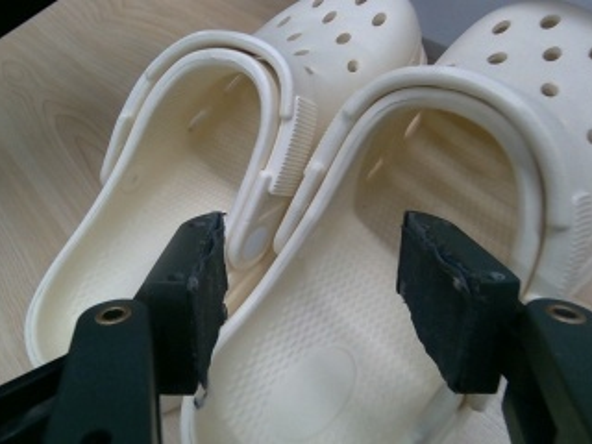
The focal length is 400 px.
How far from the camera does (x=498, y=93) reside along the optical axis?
0.360ft

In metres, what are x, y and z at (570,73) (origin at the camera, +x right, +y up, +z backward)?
(0.109, 0.059, -0.162)

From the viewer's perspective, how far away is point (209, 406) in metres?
0.14

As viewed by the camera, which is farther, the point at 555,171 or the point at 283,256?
the point at 283,256

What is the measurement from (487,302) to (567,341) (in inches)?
0.50

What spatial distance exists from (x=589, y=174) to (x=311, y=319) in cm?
11.4

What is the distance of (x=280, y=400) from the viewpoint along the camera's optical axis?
15.0 cm

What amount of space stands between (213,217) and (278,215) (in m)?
0.06

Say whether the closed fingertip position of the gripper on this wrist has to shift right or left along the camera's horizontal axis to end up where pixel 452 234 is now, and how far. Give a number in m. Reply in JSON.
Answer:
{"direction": "right", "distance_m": 0.030}

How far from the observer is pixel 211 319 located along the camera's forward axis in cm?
8.4

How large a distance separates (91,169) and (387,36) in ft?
0.70

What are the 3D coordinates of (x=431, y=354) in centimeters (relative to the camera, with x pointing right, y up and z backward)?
(2.9, -2.8, -8.6)

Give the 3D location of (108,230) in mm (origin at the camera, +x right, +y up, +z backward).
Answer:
(-97, -4, -203)

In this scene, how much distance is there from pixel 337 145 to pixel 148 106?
3.61 inches

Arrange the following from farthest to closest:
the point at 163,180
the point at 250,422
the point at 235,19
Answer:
1. the point at 235,19
2. the point at 163,180
3. the point at 250,422

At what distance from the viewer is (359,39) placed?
0.20m

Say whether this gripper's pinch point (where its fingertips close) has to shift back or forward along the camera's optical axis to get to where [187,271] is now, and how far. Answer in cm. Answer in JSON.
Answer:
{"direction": "back", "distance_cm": 3.8}

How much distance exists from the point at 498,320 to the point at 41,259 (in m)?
0.26

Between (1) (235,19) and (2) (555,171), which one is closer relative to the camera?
(2) (555,171)

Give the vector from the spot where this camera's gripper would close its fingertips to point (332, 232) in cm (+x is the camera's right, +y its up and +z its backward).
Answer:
(1.1, 0.2, -5.9)

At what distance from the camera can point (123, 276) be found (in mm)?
202

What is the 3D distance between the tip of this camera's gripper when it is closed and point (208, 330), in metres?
0.04

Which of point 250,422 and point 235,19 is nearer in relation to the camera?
point 250,422

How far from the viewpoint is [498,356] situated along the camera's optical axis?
0.08m

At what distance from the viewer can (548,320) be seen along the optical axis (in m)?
0.07

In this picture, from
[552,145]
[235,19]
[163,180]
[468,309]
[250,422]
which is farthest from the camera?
[235,19]

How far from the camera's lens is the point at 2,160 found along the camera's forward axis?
0.30 m
